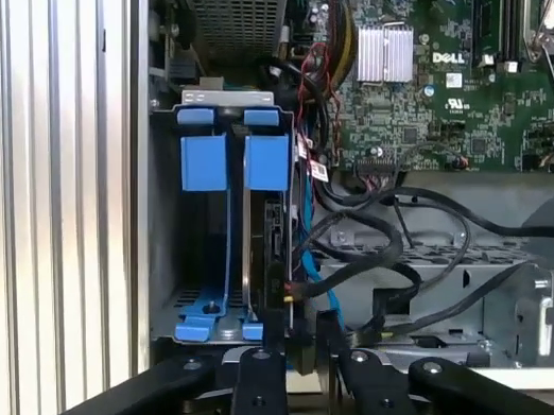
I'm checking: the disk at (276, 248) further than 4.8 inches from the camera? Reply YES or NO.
YES
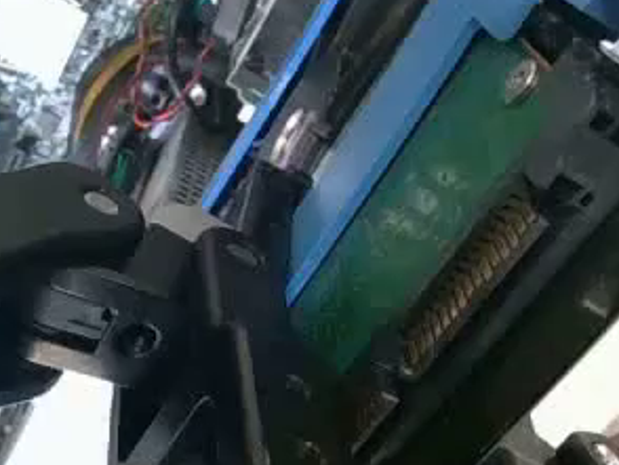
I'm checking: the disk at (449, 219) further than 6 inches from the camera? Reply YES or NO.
NO
